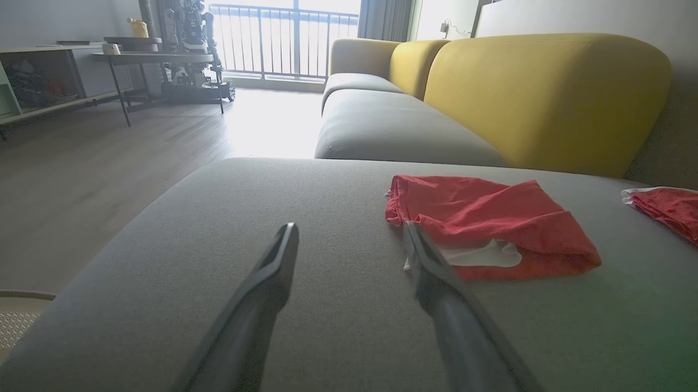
Estimate the camera's range to point [375, 277].
(A) 0.552 m
(B) 0.271 m
(C) 0.387 m
(D) 0.788 m
Answer:
B
Estimate the true distance between point [62, 79] and point [155, 232].
(A) 4.974 m
(B) 20.366 m
(C) 2.458 m
(D) 10.065 m
Answer:
C
Point [81, 45] and point [258, 172]: which is further from the camera?
(A) point [258, 172]
(B) point [81, 45]
Answer:
B
What's the camera depth reading for point [596, 95]?
(A) 0.378 m
(B) 0.641 m
(C) 0.223 m
Answer:
B
Please give distance of point [81, 45] from point [596, 95].
(A) 4.702 m
(B) 2.867 m
(C) 1.748 m
Answer:
B
Taking point [155, 232] as the reference, how far behind it is point [467, 55] in depth?
(A) 0.815 m
(B) 3.691 m
(C) 1.735 m
(D) 7.853 m
Answer:
A
please estimate depth for point [62, 79]
(A) 3.050 m
(B) 1.744 m
Answer:
B
